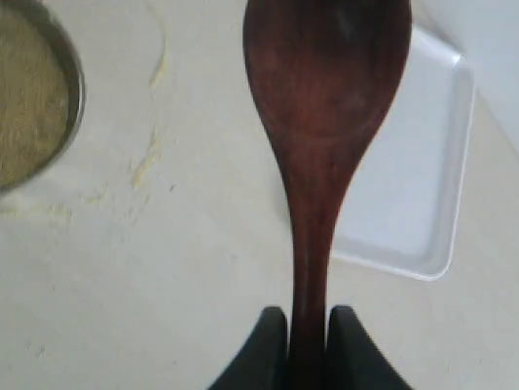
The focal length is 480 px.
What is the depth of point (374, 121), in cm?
10.7
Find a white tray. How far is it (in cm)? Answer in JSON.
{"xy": [396, 223], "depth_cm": 48.7}
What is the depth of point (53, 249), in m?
0.32
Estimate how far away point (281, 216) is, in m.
0.42
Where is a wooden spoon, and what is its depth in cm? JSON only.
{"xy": [325, 58], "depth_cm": 10.4}
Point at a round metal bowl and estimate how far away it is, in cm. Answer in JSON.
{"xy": [40, 17], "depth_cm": 27.7}
